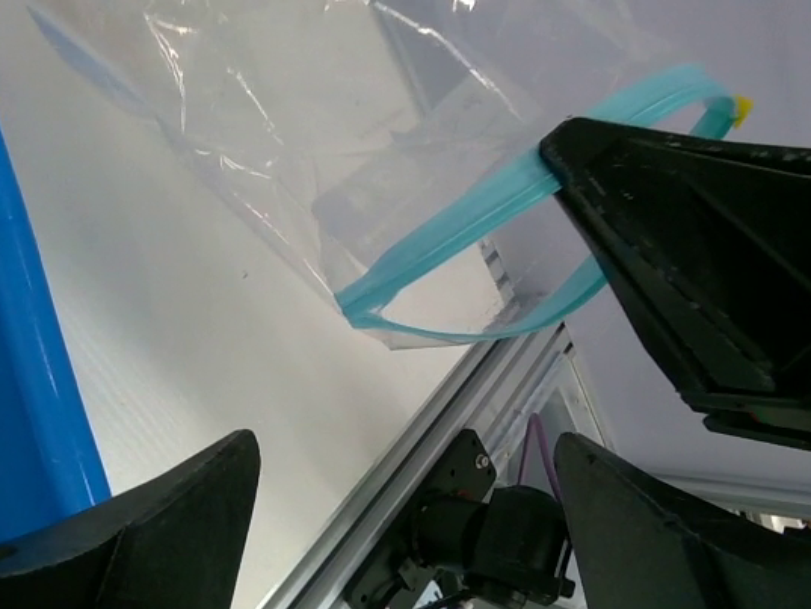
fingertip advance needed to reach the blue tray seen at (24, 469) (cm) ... 3.5
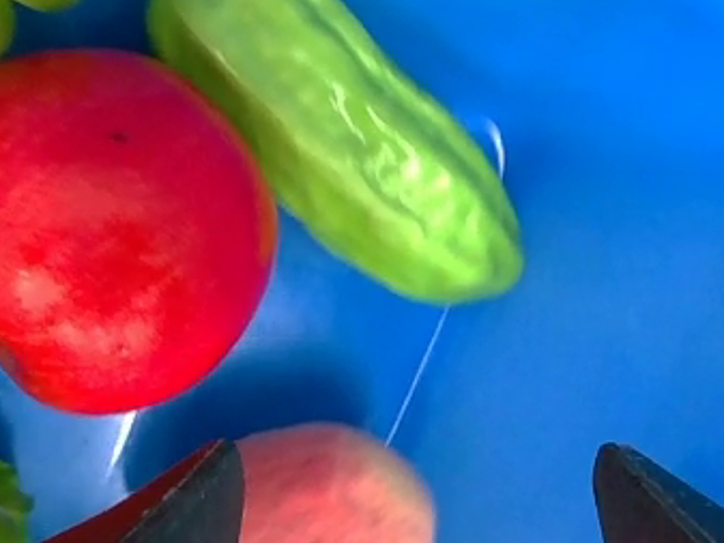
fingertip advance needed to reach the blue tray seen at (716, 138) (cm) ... 9.4
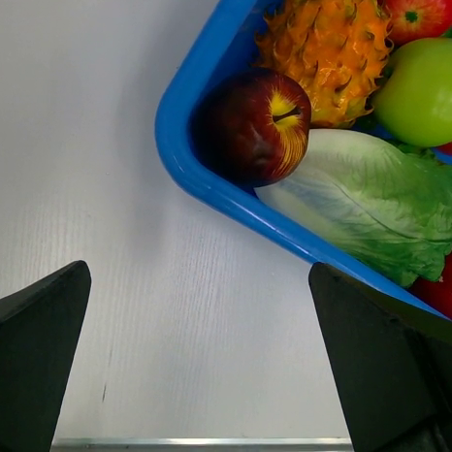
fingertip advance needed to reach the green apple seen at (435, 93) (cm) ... 16.3
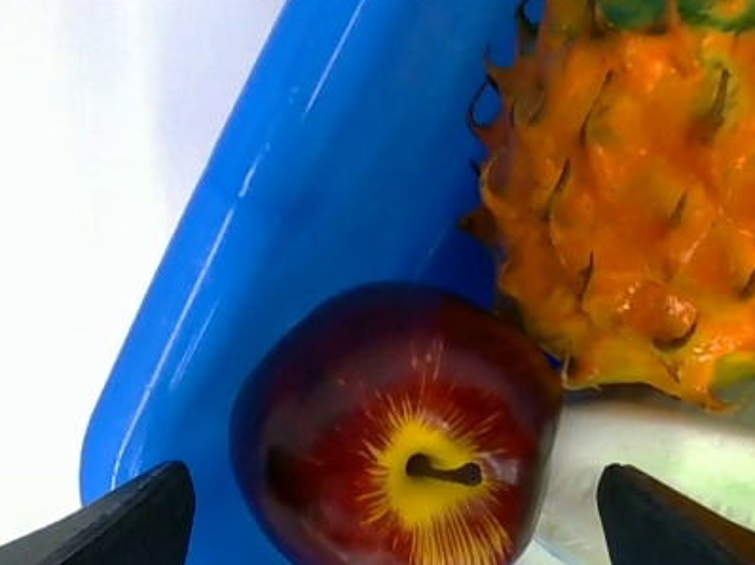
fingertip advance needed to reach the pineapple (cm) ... 4.1
